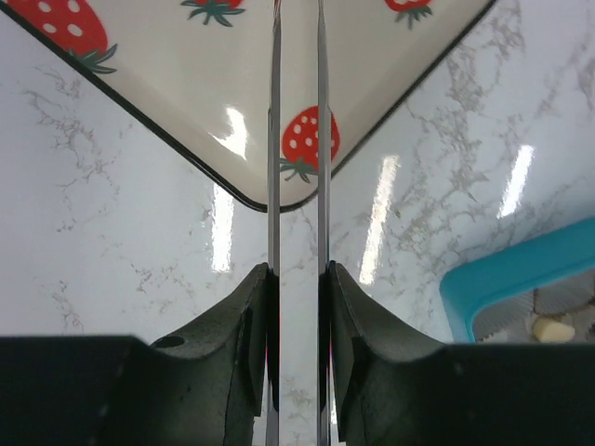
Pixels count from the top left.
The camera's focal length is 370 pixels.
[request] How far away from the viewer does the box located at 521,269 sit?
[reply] Depth: 30.7 cm.
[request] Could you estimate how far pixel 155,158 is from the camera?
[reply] I'd estimate 29.6 cm.
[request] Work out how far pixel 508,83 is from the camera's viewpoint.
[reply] Close to 28.9 cm.
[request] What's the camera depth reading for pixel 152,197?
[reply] Roughly 30.7 cm from the viewpoint.
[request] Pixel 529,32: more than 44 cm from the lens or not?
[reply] no
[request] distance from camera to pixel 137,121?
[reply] I'd estimate 28.5 cm.
